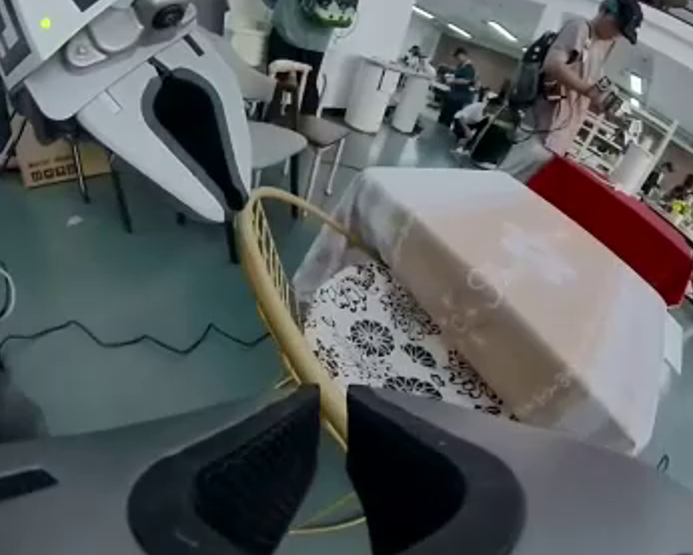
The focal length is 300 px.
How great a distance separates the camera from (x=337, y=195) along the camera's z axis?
73.62 inches

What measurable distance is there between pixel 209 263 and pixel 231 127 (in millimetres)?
1069

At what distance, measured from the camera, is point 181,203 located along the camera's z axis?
153mm

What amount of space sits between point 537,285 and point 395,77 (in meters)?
3.045

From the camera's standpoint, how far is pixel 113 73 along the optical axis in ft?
0.335

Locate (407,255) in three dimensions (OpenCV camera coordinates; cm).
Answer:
(10.6, -3.7, 51.6)

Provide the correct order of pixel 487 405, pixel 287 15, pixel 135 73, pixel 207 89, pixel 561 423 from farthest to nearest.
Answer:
pixel 287 15 → pixel 487 405 → pixel 561 423 → pixel 207 89 → pixel 135 73

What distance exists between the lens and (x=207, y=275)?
1.086 metres

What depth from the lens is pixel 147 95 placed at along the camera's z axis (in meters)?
0.121

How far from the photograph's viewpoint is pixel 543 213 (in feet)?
2.406

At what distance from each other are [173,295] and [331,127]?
111.3 cm

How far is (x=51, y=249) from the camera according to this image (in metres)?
0.890

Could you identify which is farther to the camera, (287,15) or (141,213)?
(287,15)

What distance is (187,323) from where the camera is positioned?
3.074ft

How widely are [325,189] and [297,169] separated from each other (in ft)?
1.416

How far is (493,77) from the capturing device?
4.160m

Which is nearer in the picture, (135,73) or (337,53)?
(135,73)

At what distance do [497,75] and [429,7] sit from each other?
5.776 feet

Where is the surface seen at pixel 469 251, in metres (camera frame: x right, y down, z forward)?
(0.195, -0.038, 0.461)

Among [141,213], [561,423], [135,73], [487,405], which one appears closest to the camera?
[135,73]

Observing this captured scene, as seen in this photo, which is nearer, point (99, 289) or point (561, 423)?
point (561, 423)

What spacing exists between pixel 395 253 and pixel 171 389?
746 millimetres

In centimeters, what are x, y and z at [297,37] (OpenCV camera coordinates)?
(-31.1, -158.9, 160.7)
